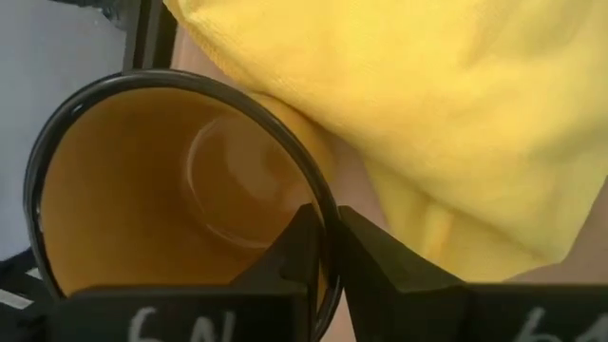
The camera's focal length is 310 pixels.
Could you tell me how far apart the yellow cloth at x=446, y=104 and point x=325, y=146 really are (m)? 0.062
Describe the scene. A brownish-orange cup with a dark rim is seen from above, with black gripper fingers at its edge. A yellow cloth lies to the right on a pinkish-brown surface. Part of a grey object with a dark edge shows at the upper left.
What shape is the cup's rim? Round, like a ring
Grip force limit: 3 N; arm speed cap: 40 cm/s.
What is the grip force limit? 3 N
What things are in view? An open cup, a cloth, black gripper fingers with white markings, and part of a dark-edged grey object are in view.
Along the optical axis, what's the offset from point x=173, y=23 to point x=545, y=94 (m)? -0.036
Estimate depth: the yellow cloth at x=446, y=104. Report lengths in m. 0.141
